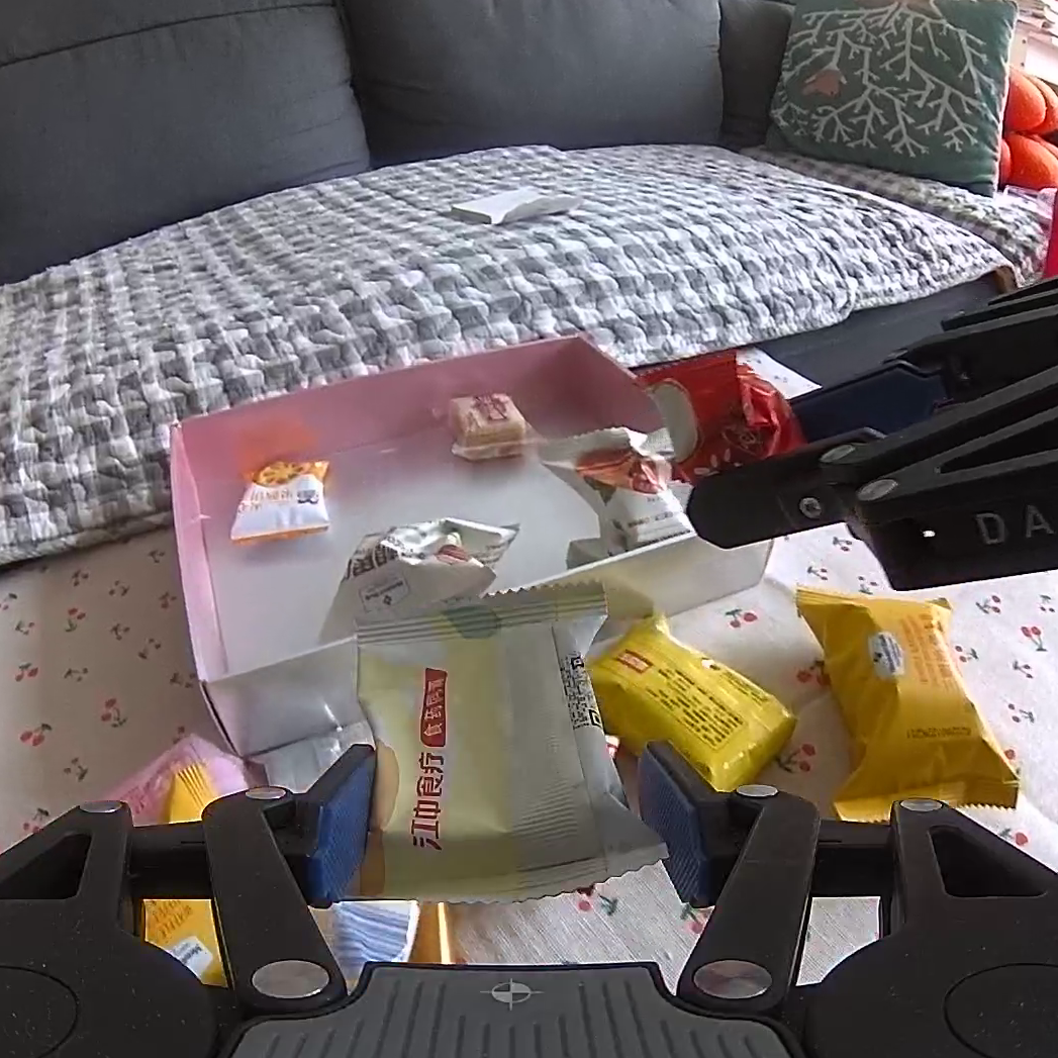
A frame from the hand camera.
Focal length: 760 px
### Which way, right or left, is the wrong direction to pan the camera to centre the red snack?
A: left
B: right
A: left

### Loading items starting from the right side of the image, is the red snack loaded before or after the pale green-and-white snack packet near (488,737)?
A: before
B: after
A: before

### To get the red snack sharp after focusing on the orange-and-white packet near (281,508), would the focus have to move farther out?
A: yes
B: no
B: no

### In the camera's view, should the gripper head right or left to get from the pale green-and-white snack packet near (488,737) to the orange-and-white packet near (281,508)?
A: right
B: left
B: left

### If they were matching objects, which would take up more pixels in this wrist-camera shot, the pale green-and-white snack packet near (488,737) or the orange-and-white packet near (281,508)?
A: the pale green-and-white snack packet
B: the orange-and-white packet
A: the pale green-and-white snack packet

